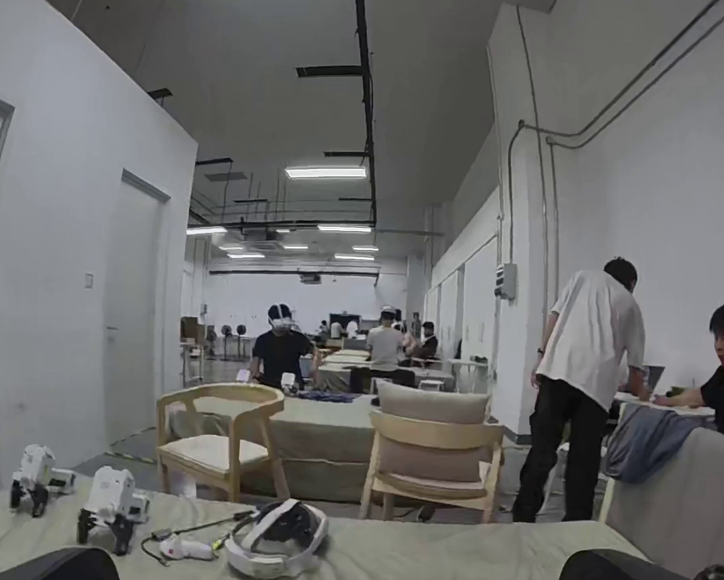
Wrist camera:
The distance from the camera to the spot at [78, 124] is 2.08 m.
Looking at the spot at [65, 212] and the spot at [463, 168], what sits nearer the lens is the spot at [65, 212].
The spot at [65, 212] and the spot at [114, 451] are 1.85 m apart.
Between the spot at [114, 451] and the spot at [601, 516], the one that lies farther from the camera is the spot at [114, 451].
The camera is separated from the spot at [326, 61] by 5.63 m.
The spot at [88, 357] is at a depth of 2.28 m.
In the real scene, the spot at [78, 124] and the spot at [88, 357] are separated by 1.69 m, point to point.
